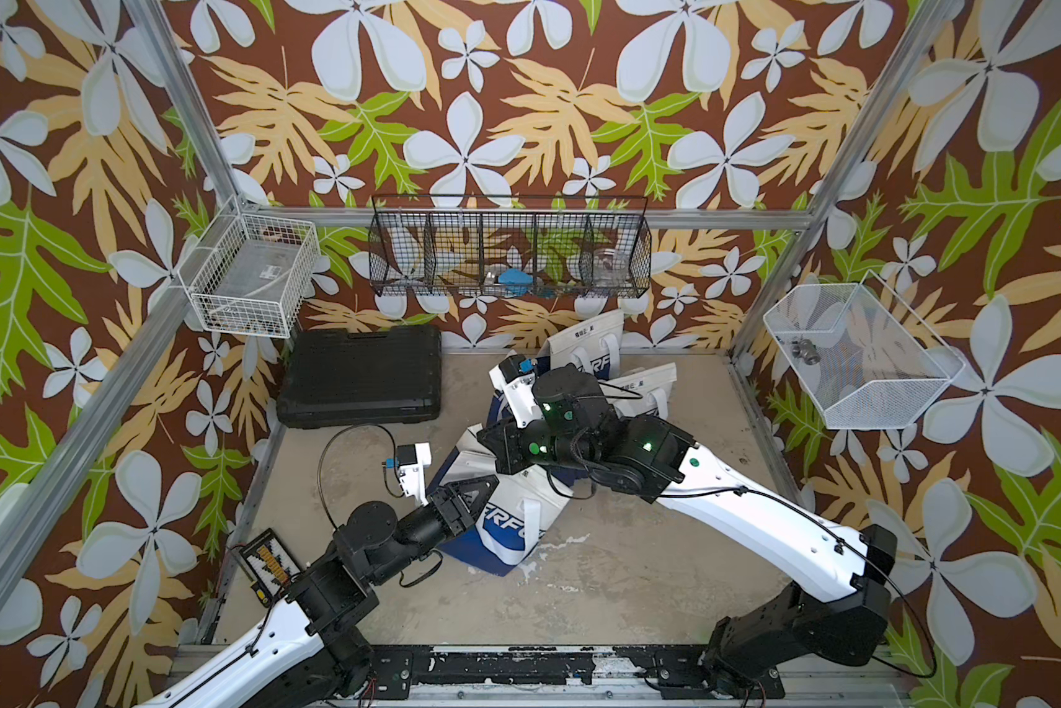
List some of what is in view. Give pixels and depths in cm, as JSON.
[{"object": "white wire basket", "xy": [257, 285], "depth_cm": 84.8}, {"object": "black base rail", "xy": [394, 672], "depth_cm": 75.6}, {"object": "black connector board", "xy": [270, 564], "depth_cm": 85.3}]
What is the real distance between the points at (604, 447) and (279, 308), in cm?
59.8
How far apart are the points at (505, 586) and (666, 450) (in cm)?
50.8
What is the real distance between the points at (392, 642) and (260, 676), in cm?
34.7
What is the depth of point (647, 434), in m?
0.48
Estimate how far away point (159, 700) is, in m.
0.45
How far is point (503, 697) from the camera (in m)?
0.75
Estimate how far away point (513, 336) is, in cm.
124.5
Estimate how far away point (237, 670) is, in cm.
47.2
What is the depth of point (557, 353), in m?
0.90
